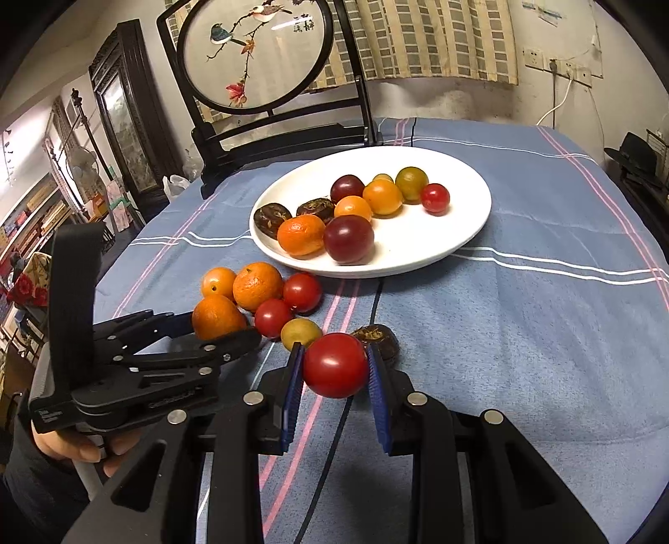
**Verify: width of the orange at column 259, row 282 > 1.1 inches? Write 1 for yes and 0 for no.**
1

**What distance is the orange at column 259, row 282 from the camera at?**
7.7 inches

**What is the Euclidean distance between the white oval plate at column 409, row 240 and the orange at column 259, row 282?**
5.3 inches

**Say the depth of the white oval plate at column 409, row 240.**
8.8 inches

